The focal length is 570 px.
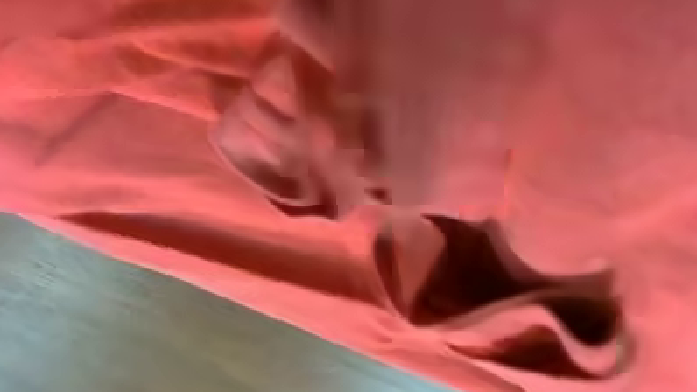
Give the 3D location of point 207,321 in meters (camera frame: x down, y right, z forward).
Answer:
(0.046, -0.052, 0.211)

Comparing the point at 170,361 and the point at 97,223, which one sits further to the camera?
the point at 170,361

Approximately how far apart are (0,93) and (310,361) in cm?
12.9

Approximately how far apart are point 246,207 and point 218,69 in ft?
0.157

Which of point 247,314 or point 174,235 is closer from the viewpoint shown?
point 174,235

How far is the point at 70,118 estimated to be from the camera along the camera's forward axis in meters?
0.144

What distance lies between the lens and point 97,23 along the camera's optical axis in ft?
0.375

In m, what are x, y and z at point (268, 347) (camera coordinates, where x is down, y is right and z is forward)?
(0.056, -0.029, 0.210)

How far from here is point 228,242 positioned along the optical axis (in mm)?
168

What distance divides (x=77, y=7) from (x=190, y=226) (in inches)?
2.78

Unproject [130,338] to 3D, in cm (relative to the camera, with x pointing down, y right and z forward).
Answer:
(5.8, -8.7, 23.0)

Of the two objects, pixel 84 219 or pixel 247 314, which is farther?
pixel 247 314

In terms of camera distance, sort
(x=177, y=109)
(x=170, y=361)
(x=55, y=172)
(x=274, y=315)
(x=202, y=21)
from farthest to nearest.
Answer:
(x=170, y=361) → (x=274, y=315) → (x=55, y=172) → (x=177, y=109) → (x=202, y=21)

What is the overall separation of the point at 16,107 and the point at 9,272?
0.110 meters

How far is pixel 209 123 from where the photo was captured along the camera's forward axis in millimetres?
136

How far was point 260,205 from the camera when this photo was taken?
0.508 ft

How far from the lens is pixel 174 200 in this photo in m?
0.159

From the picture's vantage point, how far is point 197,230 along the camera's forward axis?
16.8 cm

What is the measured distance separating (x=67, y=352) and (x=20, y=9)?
18.0 centimetres

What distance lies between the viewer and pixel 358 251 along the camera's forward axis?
0.519 ft

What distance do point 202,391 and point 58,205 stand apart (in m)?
0.111

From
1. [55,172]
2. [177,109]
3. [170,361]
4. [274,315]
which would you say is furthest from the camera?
[170,361]

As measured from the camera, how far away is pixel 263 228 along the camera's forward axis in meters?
0.162
